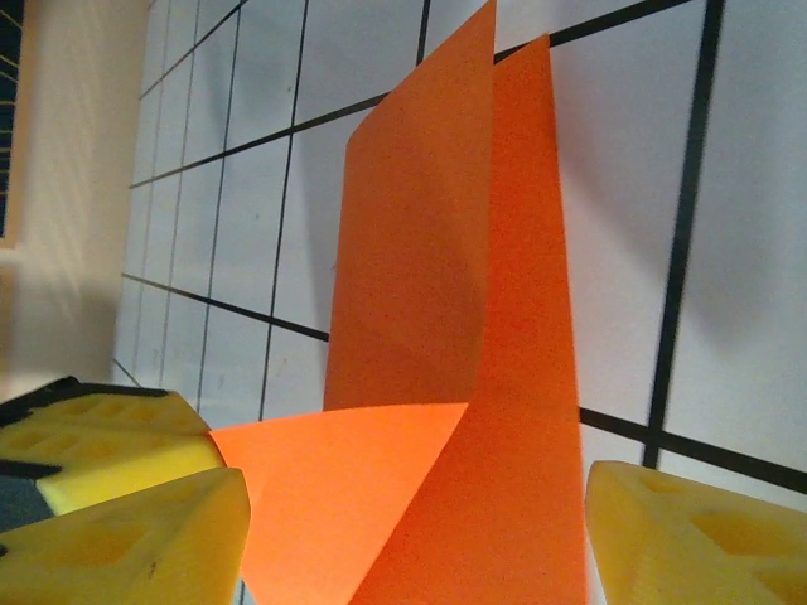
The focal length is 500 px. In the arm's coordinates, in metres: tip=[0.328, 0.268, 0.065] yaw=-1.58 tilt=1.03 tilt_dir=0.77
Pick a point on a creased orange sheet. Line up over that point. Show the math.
Creased orange sheet: pixel (452, 311)
Going straight down, the gripper lands at: (569, 466)
Gap right in the picture ~ -0.017 m
Gap up in the picture ~ 0.041 m
Picture right, in the arm's axes = (cos(yaw), sin(yaw)) = (cos(-1.58), sin(-1.58)) = (-0.009, -1.000)
Picture up, in the arm's axes = (-sin(yaw), cos(yaw)) = (1.000, -0.009)
Move = gap right * picture right + gap up * picture up = -0.017 * (-0.009, -1.000) + 0.041 * (1.000, -0.009) = (0.041, 0.017) m
Goal = tip + move = (0.328, 0.268) + (0.041, 0.017) = (0.369, 0.285) m
Distance to move = sqrt(0.041**2 + 0.017**2) = 0.044 m
Lined up already (within 0.02 m)? 0.044 >= 0.02, so no
